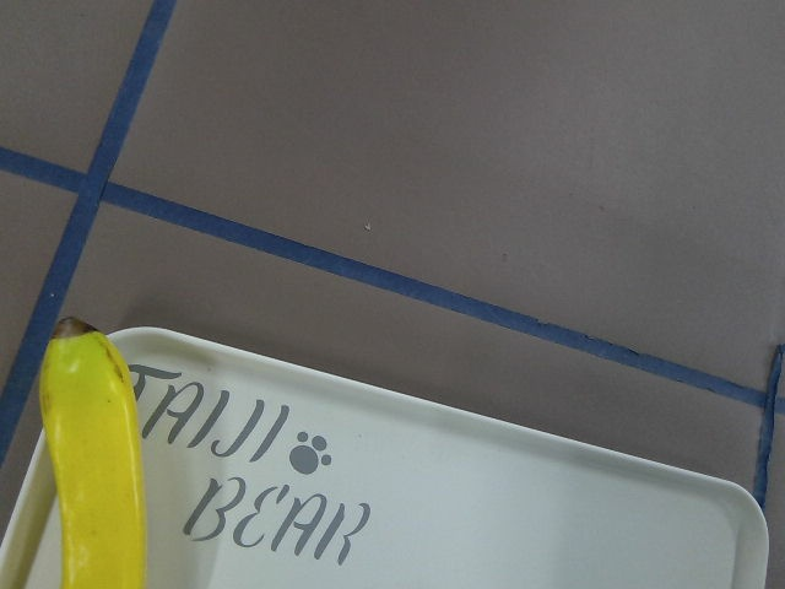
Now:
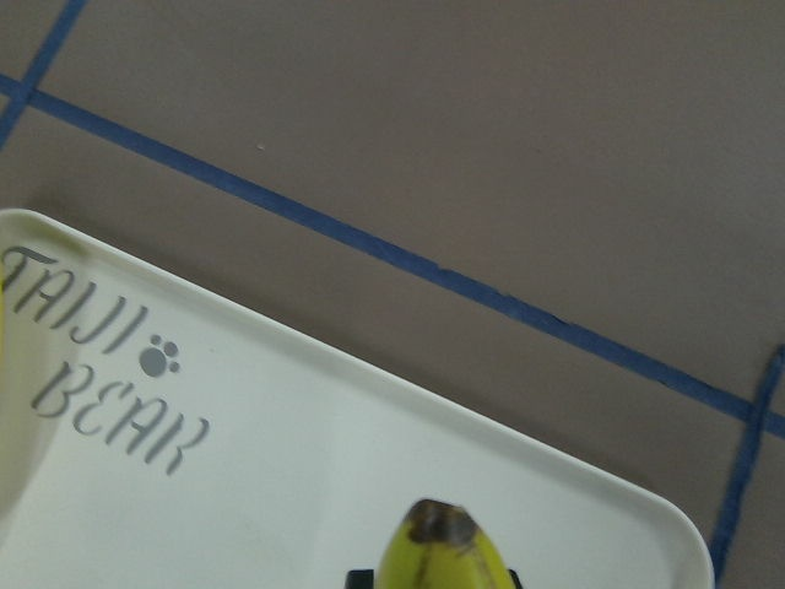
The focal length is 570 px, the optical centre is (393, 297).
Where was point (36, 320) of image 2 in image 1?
[170, 442]
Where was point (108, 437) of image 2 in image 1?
[273, 543]
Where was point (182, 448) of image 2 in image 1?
[348, 536]
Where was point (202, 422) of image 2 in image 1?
[363, 507]
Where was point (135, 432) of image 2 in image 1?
[300, 532]
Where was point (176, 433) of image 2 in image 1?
[340, 523]
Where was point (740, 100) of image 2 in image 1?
[731, 150]
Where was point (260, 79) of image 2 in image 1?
[350, 155]
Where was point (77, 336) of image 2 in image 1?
[220, 450]
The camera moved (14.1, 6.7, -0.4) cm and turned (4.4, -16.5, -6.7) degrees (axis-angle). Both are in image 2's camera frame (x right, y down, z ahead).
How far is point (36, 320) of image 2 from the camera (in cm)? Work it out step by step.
In image 1: (170, 442)
Lens distortion: small
Without the rotation = (170, 442) rotated by (-4.4, 16.5, 6.7) degrees = (325, 461)
Shift in x = 325 - 36 = 289 px
Pixels from centre = 325 - 393 = -68 px
Depth = (focal length * move right - pixels from centre * move ahead) / shift = (570 * 14.1 - (-68) * (-0.4)) / 289 = (8037 - 27.2) / 289 = 8009.8 / 289 = 27.7 cm
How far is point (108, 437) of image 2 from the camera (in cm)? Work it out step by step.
In image 1: (273, 543)
Lens distortion: small
Without the rotation = (273, 543) rotated by (-4.4, 16.5, 6.7) degrees = (407, 583)
Shift in x = 407 - 108 = 299 px
Pixels from centre = 407 - 393 = 14 px
Depth = (focal length * move right - pixels from centre * move ahead) / shift = (570 * 14.1 - 14 * (-0.4)) / 299 = (8037 - (-5.6)) / 299 = 8042.6 / 299 = 26.9 cm
